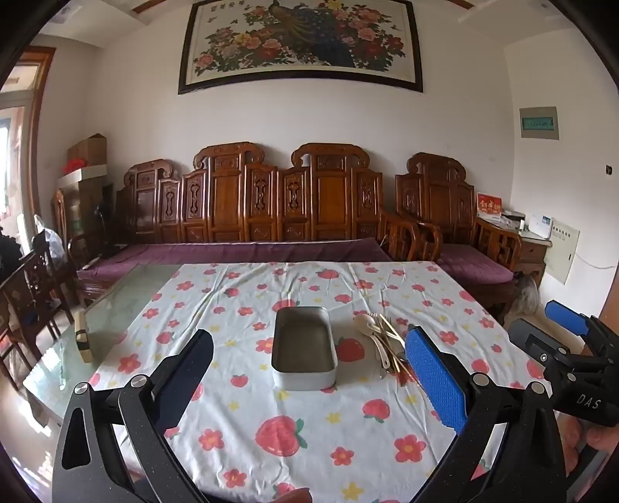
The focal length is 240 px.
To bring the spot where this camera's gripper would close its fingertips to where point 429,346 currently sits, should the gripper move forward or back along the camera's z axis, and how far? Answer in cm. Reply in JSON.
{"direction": "back", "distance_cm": 4.1}

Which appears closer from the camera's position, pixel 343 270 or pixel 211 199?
pixel 343 270

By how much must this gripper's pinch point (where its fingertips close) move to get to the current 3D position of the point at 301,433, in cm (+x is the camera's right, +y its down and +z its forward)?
(-1.1, 24.2, 18.5)

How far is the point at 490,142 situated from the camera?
138.3cm

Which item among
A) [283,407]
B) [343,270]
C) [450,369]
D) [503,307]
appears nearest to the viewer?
[450,369]

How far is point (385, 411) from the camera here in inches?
13.74

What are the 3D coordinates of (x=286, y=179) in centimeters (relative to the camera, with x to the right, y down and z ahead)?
(-14.8, -55.1, 149.7)

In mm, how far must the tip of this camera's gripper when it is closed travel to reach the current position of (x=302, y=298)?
580

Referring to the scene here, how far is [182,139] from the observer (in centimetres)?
140.8

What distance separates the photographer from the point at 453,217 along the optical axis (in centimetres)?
152.8

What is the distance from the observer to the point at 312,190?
1503 millimetres

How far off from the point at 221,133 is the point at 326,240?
3.497 ft

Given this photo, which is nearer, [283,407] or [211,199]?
[283,407]

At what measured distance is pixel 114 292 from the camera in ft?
2.22

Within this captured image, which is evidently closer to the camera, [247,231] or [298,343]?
[298,343]

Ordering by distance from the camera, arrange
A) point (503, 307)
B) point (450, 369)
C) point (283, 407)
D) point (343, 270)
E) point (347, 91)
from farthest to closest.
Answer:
point (347, 91) > point (503, 307) > point (343, 270) > point (283, 407) > point (450, 369)

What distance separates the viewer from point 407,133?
142.2cm

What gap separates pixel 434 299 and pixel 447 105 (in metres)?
1.62

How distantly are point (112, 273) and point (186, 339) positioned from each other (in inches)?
40.30

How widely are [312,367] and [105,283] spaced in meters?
1.38

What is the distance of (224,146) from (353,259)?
3.744 ft

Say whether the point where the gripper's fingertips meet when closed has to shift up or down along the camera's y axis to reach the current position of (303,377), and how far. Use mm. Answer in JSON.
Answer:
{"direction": "down", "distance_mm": 165}

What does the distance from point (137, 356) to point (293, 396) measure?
0.38 metres

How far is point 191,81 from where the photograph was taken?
1214 millimetres

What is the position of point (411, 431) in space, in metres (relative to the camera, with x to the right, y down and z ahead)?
(0.173, 0.285, 0.300)

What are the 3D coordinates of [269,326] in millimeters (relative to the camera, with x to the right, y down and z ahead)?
(-99, 159, 579)

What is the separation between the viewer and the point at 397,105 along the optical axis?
134.4cm
